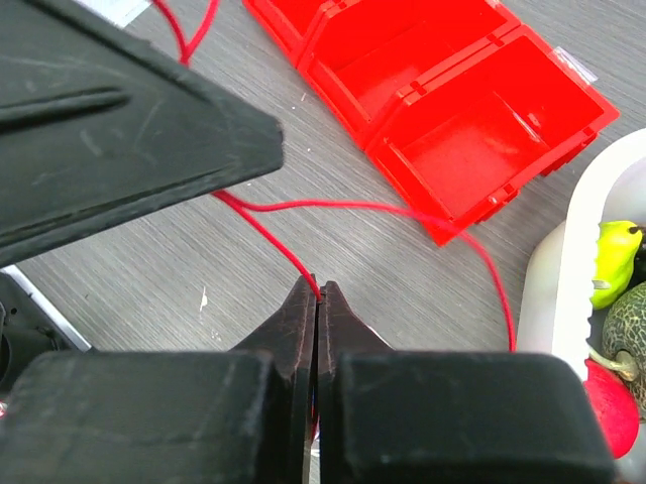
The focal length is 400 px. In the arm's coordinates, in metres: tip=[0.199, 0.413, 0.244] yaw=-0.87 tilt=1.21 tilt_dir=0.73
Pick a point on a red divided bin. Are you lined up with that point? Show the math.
Red divided bin: at (458, 101)
Spot straight below the gripper: (339, 342)
Gap right in the picture ≈ 0.122 m
Gap up in the picture ≈ 0.230 m
Picture right, in the arm's axes = (cos(yaw), sin(yaw)) = (cos(-0.87), sin(-0.87)) = (0.645, -0.764)
Picture up, in the arm's axes = (-sin(yaw), cos(yaw)) = (0.764, 0.645)
Move = gap right × picture right + gap up × picture up = 0.122 × (0.645, -0.764) + 0.230 × (0.764, 0.645) = (0.254, 0.055) m
Goal = tip + move = (0.199, 0.413) + (0.254, 0.055) = (0.453, 0.468) m
Distance to move = √(0.254² + 0.055²) = 0.260 m
Lined up (within 0.02 m)? 0.260 ≥ 0.02, so no
